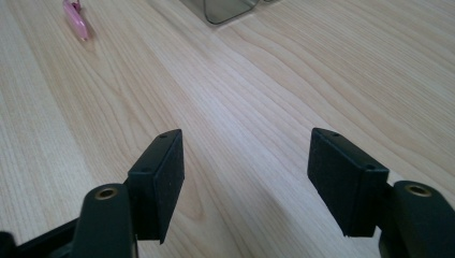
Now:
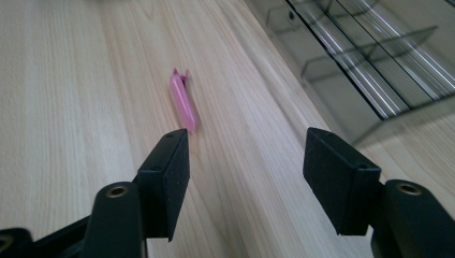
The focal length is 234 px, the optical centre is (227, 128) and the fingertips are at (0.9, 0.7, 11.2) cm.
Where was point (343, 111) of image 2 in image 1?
out of view
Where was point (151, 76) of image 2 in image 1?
[48, 11]
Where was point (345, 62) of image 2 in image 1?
out of view
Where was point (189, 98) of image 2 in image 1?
[83, 19]
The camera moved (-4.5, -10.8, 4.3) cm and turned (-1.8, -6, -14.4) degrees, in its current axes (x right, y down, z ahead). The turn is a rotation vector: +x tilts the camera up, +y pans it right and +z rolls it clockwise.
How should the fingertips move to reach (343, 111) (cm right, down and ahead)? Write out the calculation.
In image 1: out of view, so can't triangulate
Depth ≈ 15.1 cm
Right of the camera = (x − centre x) × depth ÷ focal length = (343 − 227) × 15.1 ÷ 234 = 7.5 cm
Down from the camera = (y − centre y) × depth ÷ focal length = (111 − 128) × 15.1 ÷ 234 = -1.1 cm
From the fingertips = (right, down, depth) − fingertips = (7.5, -1.1, 15.1) − (0.9, 0.7, 11.2) = (6.6, -1.8, 3.9) cm
If I closed now, would that point be between the fingertips? no
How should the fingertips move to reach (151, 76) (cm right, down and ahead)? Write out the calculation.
In image 1: (48, 11)
Lens distortion: small
Without the rotation = (48, 11) rotated by (1.8, 6, 14.4) degrees = (114, -27)
Disparity in y = -27 − 76 = -103 px
Pixels from centre = -27 − 128 = -155 px
Depth = (focal length × move down − pixels from centre × move ahead) ÷ disparity = (234 × (-10.8) − (-155) × 4.3) ÷ (-103) = (-2527.2 − (-666.5)) ÷ (-103) = -1860.7 ÷ (-103) = 18.1 cm
Right of the camera = (x − centre x) × depth ÷ focal length = (151 − 227) × 18.1 ÷ 234 = -5.9 cm
Down from the camera = (y − centre y) × depth ÷ focal length = (76 − 128) × 18.1 ÷ 234 = -4.0 cm
From the fingertips = (right, down, depth) − fingertips = (-5.9, -4.0, 18.1) − (0.9, 0.7, 11.2) = (-6.8, -4.7, 6.9) cm
If I closed now, would that point be between the fingertips? no
